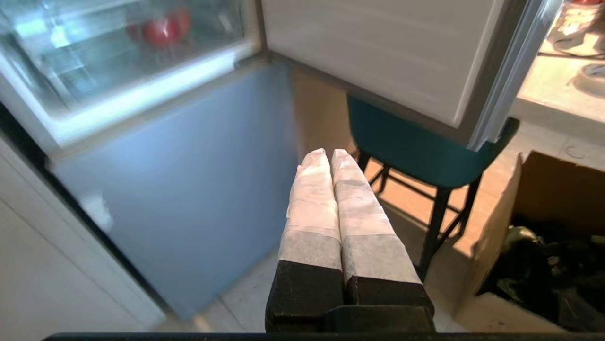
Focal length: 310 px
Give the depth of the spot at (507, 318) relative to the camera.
Depth: 0.917m.
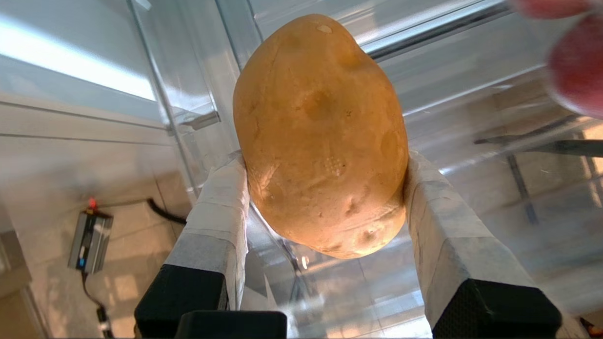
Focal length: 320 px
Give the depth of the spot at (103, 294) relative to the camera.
Depth: 1.196m.
